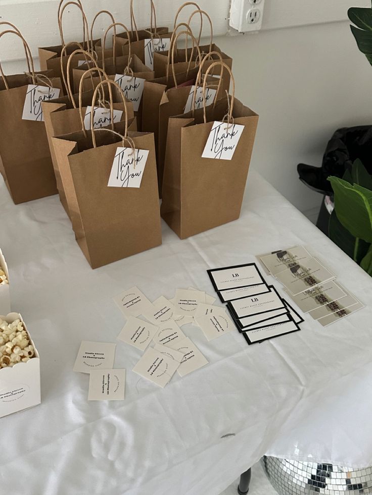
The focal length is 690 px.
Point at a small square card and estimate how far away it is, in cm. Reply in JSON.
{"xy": [304, 275], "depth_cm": 110.3}
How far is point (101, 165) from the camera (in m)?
0.99
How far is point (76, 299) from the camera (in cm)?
104.6
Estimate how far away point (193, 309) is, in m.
1.04
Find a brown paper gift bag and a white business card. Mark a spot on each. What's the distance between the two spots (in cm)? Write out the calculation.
Brown paper gift bag: at (102, 203), depth ≈ 103.4 cm
White business card: at (156, 367), depth ≈ 96.0 cm
Difference in the image plane ≈ 24.9 cm
Depth difference = 103.4 - 96.0 = 7.4 cm
Distance = √(difference in the image plane² + depth difference²) = √(24.9² + 7.4²) = 26.0 cm
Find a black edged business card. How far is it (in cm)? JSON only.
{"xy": [235, 276], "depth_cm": 109.3}
